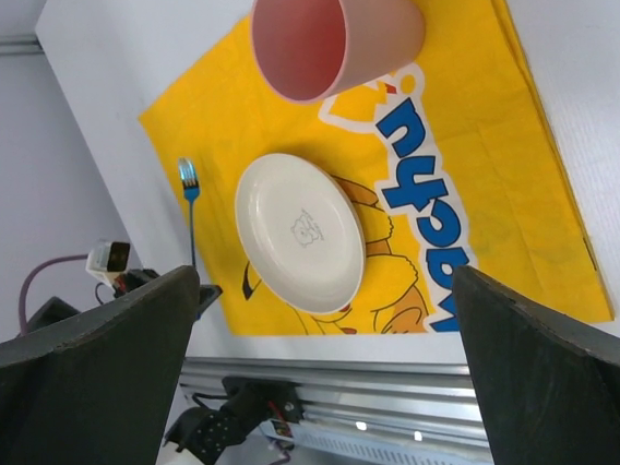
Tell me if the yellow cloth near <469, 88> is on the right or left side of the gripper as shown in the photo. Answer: Right.
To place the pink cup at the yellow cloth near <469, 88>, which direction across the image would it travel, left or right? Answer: Right.
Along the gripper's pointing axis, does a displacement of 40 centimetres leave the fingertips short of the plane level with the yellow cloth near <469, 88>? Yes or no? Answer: No.
